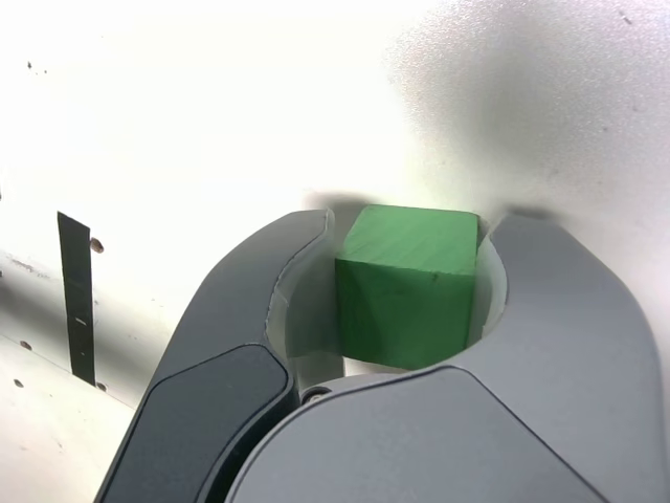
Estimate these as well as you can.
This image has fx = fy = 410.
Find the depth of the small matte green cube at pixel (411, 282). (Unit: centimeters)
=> Close to 12 centimetres.
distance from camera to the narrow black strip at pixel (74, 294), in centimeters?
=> The camera is 24 centimetres from the narrow black strip at pixel (74, 294).
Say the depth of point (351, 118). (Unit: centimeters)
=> Somewhere near 14 centimetres.
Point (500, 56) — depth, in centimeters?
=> Depth: 11 centimetres.
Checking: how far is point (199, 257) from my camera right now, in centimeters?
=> Looks like 19 centimetres.
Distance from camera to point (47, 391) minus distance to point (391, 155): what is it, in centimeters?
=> About 19 centimetres.
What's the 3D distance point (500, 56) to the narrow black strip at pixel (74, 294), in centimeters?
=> 25 centimetres
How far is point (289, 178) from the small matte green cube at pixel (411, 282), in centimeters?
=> Roughly 7 centimetres in a straight line.
